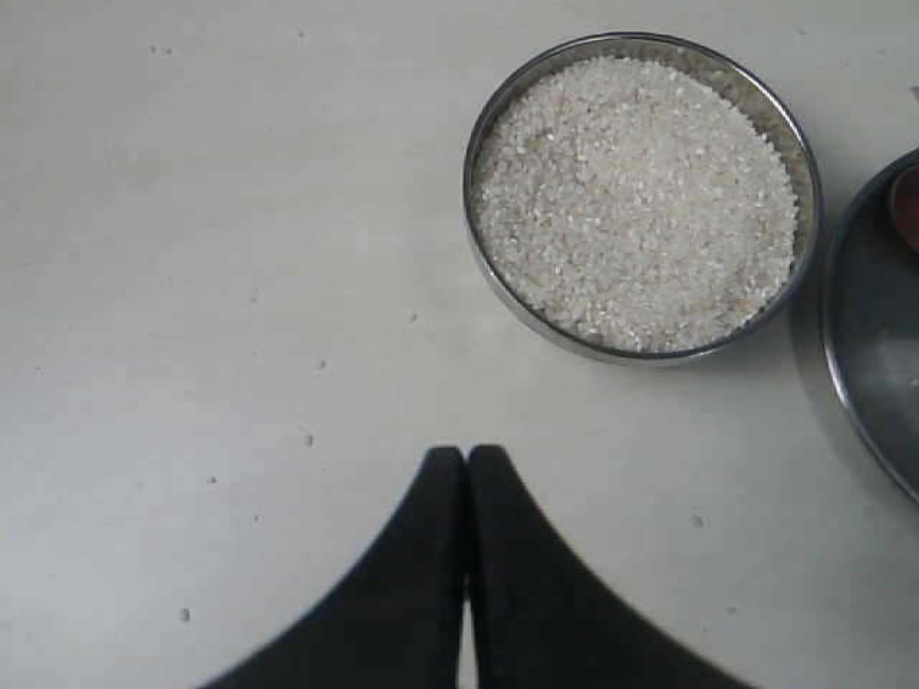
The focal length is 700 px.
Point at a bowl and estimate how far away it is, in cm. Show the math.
Position in the image: (496, 129)
Endpoints: (464, 198), (816, 198)
Size in the image = 816 - 464 = 352 px
Real size ≈ 13.7 cm
Depth = focal length · real size / size in the image = 700 · 13.7 / 352 = 27.2 cm
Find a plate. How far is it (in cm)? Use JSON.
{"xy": [876, 361], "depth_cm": 31.5}
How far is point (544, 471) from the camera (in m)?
0.306
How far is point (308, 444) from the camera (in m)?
0.308
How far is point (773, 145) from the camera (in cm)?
29.1
